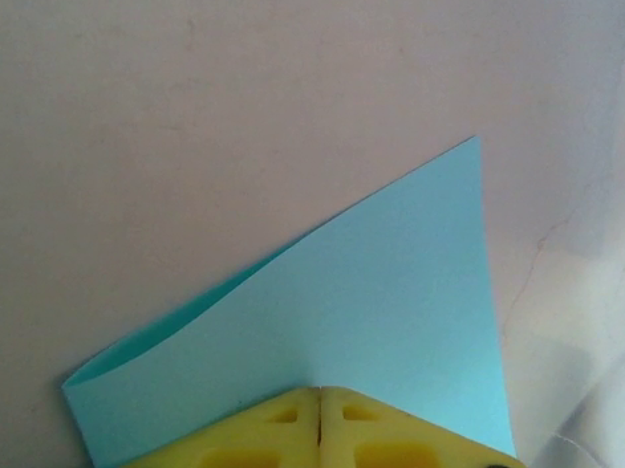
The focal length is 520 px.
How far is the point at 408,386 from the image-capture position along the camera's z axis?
12.0 centimetres

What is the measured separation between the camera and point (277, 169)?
0.079 meters

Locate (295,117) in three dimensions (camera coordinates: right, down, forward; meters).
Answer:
(-0.003, -0.018, 0.079)

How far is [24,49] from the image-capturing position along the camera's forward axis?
52mm

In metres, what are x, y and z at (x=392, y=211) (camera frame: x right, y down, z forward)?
(0.015, -0.004, 0.101)

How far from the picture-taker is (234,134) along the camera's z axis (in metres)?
0.072

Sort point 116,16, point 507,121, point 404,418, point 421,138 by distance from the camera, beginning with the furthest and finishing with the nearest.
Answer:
1. point 507,121
2. point 421,138
3. point 404,418
4. point 116,16

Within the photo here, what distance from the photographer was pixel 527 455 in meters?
0.191

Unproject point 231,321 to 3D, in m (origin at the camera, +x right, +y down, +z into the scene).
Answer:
(-0.012, 0.013, 0.079)

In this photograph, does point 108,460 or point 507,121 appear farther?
point 507,121

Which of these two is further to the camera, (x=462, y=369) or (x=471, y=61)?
(x=462, y=369)

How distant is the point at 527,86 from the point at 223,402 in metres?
0.106

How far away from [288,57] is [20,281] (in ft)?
0.152

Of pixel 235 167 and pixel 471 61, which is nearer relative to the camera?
pixel 235 167

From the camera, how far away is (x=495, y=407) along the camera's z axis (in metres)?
0.159

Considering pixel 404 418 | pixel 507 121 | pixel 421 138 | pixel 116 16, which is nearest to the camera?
pixel 116 16

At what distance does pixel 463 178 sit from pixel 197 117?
71mm

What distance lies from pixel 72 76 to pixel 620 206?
0.714 ft

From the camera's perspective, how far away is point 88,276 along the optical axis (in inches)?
2.44

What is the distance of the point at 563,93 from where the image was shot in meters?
0.148

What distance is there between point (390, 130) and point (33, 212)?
0.062 m

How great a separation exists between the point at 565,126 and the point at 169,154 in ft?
0.431

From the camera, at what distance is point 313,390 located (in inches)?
3.51
